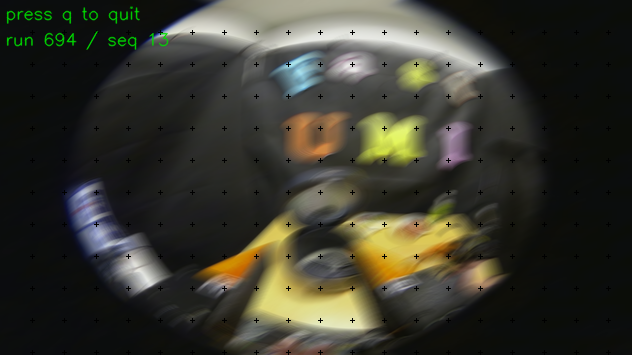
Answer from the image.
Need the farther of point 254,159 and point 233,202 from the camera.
point 254,159

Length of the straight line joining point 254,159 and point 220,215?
0.467 m

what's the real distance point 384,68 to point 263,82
0.806 m

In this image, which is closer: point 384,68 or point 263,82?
point 384,68

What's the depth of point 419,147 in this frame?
0.766 m

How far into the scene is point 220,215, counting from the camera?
0.775 m

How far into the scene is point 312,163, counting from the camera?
0.939 m

